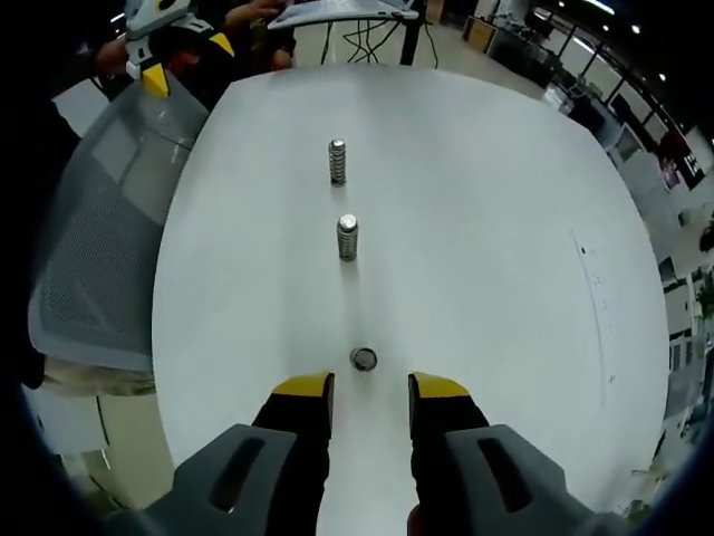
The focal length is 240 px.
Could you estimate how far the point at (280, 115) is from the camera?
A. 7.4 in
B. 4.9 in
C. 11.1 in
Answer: C.
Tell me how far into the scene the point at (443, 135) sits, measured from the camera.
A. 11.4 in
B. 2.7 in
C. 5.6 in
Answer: A.
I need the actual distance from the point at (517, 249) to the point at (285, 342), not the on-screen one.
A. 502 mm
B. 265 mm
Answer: B.
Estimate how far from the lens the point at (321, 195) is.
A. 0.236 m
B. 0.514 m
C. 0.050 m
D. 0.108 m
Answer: A.
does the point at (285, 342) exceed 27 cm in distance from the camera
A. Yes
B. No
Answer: B.
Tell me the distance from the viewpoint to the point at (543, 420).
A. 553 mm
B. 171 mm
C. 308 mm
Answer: B.
